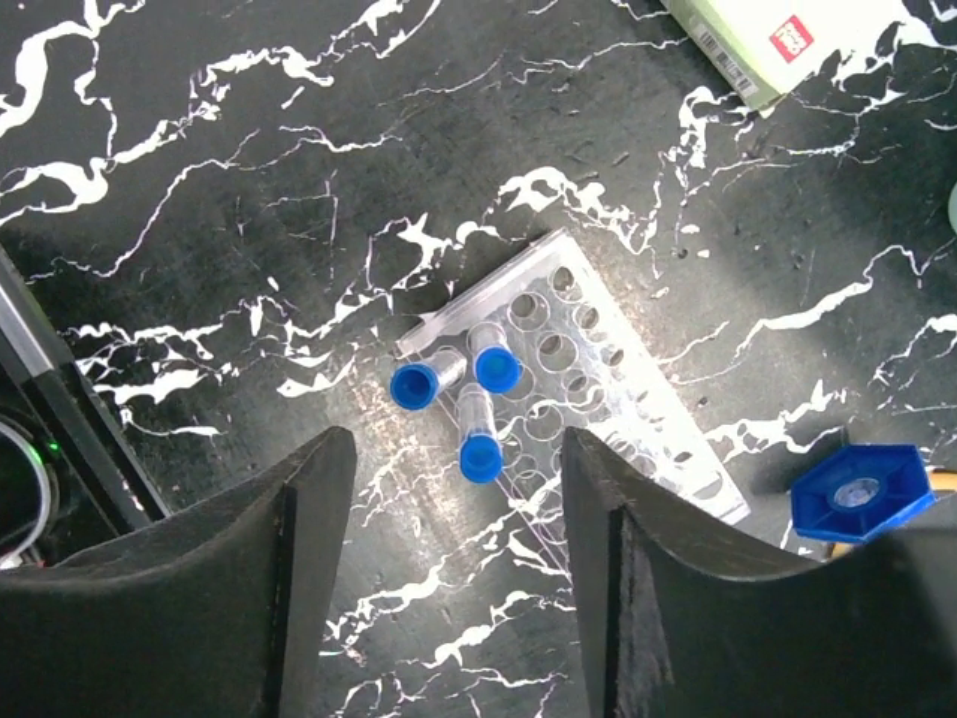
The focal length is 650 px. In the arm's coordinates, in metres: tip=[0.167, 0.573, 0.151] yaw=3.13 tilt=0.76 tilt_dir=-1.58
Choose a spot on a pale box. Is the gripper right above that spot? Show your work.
Pale box: at (727, 33)
Where the gripper would land: (466, 376)
Offset right in the picture ≈ 0.094 m
Offset up in the picture ≈ 0.124 m
Picture right, in the arm's axes = (cos(yaw), sin(yaw)) = (cos(3.13), sin(3.13)) = (-1.000, 0.012)
Picture up, in the arm's axes = (-sin(yaw), cos(yaw)) = (-0.012, -1.000)
Move = offset right · picture right + offset up · picture up = 0.094 · (-1.000, 0.012) + 0.124 · (-0.012, -1.000) = (-0.095, -0.123) m
Goal = tip + move = (0.167, 0.573) + (-0.095, -0.123) = (0.072, 0.450) m
Length of the move = √((-0.095)² + (-0.123)²) = 0.155 m
Lined up (within 0.02 m)? 0.155 ≥ 0.02, so no
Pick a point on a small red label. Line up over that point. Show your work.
Small red label: at (793, 36)
Where the gripper would land: (466, 376)
Offset right in the picture ≈ 0.116 m
Offset up in the picture ≈ 0.121 m
Picture right, in the arm's axes = (cos(yaw), sin(yaw)) = (cos(3.13), sin(3.13)) = (-1.000, 0.012)
Picture up, in the arm's axes = (-sin(yaw), cos(yaw)) = (-0.012, -1.000)
Move = offset right · picture right + offset up · picture up = 0.116 · (-1.000, 0.012) + 0.121 · (-0.012, -1.000) = (-0.117, -0.120) m
Goal = tip + move = (0.167, 0.573) + (-0.117, -0.120) = (0.050, 0.453) m
Length of the move = √((-0.117)² + (-0.120)²) = 0.168 m
Already lined up (within 0.02 m)? 0.168 ≥ 0.02, so no
